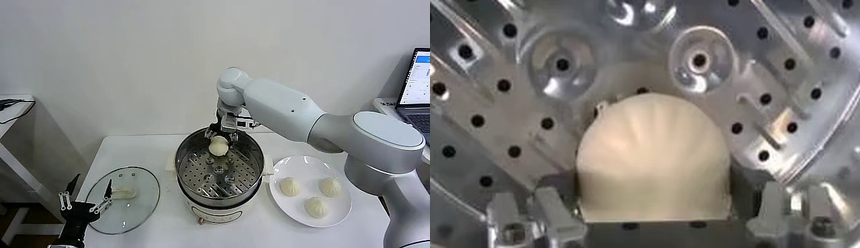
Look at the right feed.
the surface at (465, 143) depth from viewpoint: 0.248 m.
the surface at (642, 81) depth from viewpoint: 0.247 m.
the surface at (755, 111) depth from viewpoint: 0.264 m.
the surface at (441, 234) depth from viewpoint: 0.245 m.
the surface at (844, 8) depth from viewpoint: 0.255 m.
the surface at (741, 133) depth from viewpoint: 0.268 m.
